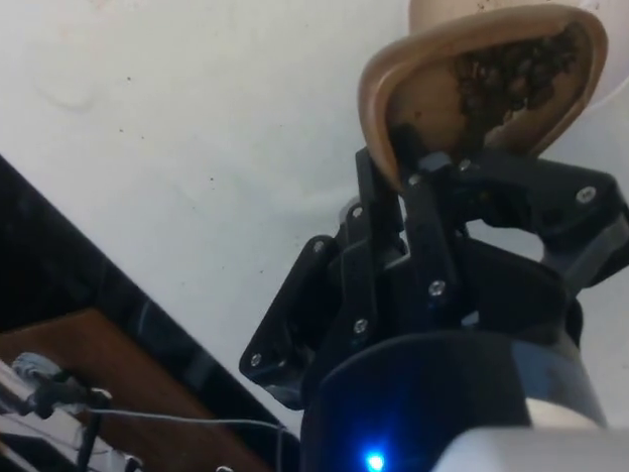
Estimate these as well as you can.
Prompt: How far away does point x=136, y=387 sit from the point where this was shot?
Response: approximately 99.9 cm

Prompt: Tell me the distance between the camera and point x=42, y=114.
Response: approximately 56.5 cm

Prompt: Quick one: depth of point x=323, y=55?
Response: approximately 41.9 cm

Prompt: I need to know: is point x=87, y=282 over 220 cm from the camera?
Response: no

Prompt: Find the depth of point x=45, y=381.
Response: approximately 105.8 cm

Prompt: What's the distance from my viewpoint to point x=26, y=20?
Response: approximately 49.6 cm

Prompt: Let me know the depth of point x=619, y=328.
Response: approximately 48.7 cm

Prompt: Calculate the distance from point x=42, y=114 to point x=323, y=55.
Response: approximately 29.1 cm

